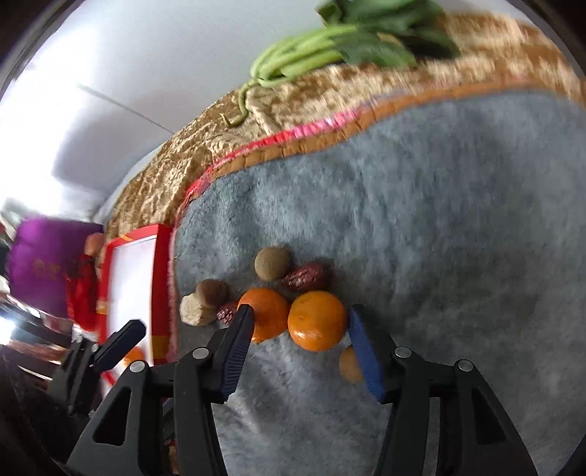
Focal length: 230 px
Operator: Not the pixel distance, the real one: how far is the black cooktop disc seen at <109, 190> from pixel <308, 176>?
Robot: Black cooktop disc not found
Operator: Quick one: depth of pixel <416, 264>?
Robot: 10.0 cm
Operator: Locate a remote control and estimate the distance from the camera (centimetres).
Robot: Not visible
Operator: Point to a round orange tangerine, then give the depth in centimetres.
Robot: <317, 320>, 10.9 cm
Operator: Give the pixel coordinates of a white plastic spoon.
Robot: White plastic spoon not found
